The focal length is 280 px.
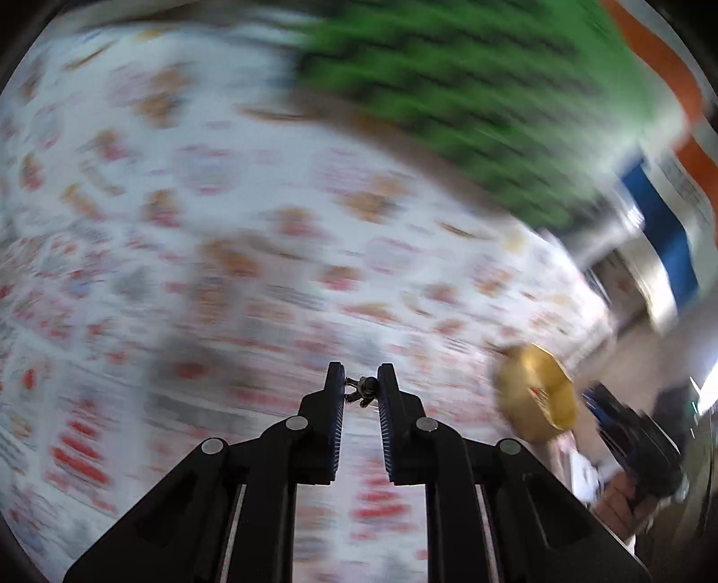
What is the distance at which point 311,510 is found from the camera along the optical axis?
114mm

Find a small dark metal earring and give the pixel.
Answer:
[365, 389]

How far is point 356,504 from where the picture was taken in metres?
0.129

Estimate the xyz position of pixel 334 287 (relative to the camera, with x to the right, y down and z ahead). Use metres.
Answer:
(-0.017, -0.009, 0.207)

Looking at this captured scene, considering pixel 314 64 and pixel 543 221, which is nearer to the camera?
pixel 314 64

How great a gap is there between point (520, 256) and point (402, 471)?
186mm

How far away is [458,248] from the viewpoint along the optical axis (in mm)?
181

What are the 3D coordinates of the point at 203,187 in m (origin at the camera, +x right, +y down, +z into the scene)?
(-0.085, -0.062, 0.127)

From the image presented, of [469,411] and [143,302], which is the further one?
[469,411]

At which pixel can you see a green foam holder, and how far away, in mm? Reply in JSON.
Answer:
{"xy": [471, 90], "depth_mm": 79}

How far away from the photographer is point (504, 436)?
0.763ft

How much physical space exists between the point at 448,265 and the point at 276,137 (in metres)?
0.144

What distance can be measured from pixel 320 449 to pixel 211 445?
3.3 centimetres

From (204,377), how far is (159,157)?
124mm

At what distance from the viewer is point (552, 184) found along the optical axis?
11.3 cm

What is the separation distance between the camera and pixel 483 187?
12.1 centimetres

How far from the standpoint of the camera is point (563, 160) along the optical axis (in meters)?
0.100

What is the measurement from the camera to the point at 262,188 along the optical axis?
5.25 inches

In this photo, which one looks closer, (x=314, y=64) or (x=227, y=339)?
(x=314, y=64)
